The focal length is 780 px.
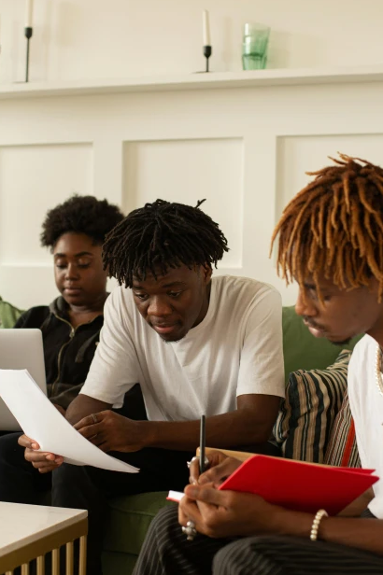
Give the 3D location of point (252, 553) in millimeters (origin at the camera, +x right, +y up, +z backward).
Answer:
(84, -364, -1067)

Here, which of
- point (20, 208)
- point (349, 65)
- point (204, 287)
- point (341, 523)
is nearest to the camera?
point (341, 523)

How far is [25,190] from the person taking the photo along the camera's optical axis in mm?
2979

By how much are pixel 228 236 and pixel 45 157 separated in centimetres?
79

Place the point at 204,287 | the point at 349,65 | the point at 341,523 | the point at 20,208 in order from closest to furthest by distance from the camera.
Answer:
the point at 341,523 → the point at 204,287 → the point at 349,65 → the point at 20,208

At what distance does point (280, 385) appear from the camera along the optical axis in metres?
1.78

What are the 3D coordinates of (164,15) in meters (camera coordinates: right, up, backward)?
(-0.09, 0.97, -2.79)

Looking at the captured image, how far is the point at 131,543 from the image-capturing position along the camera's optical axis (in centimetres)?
180

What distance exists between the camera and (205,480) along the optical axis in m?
1.26

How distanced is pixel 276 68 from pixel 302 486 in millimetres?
1864

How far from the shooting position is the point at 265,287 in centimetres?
190

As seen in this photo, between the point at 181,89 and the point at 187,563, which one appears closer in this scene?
the point at 187,563

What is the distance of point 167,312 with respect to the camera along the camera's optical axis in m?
1.73

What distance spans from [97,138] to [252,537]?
6.62 ft

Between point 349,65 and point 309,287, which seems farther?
point 349,65

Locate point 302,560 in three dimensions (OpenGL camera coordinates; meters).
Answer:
(0.15, -0.37, -1.07)

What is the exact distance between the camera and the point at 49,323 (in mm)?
2444

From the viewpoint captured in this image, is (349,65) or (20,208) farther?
(20,208)

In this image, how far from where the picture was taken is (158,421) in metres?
1.74

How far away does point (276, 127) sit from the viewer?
266 cm

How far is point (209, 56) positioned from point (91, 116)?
50 cm

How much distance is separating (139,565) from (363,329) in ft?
1.80

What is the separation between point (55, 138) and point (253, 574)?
7.15ft
